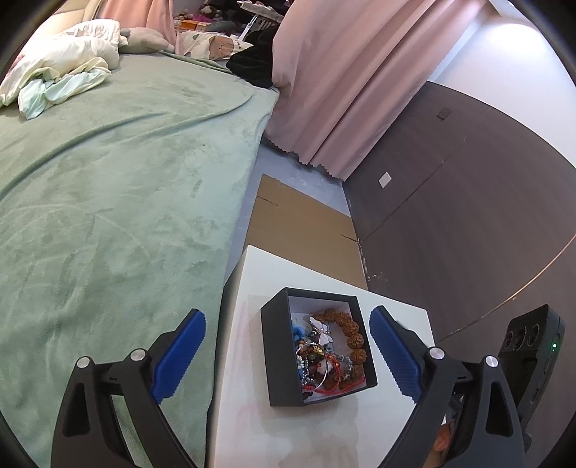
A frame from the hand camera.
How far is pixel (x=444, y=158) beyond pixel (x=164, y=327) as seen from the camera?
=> Around 68.1 cm
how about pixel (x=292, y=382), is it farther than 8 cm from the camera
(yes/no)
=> Yes
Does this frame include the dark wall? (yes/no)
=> Yes
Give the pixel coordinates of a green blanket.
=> (x=108, y=216)
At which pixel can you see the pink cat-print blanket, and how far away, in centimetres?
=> Pink cat-print blanket not visible
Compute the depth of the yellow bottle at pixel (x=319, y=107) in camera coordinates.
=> Yellow bottle not visible
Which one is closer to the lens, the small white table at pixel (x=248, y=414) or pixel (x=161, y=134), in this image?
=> The small white table at pixel (x=248, y=414)
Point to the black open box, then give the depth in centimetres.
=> (x=282, y=364), 18.5 cm
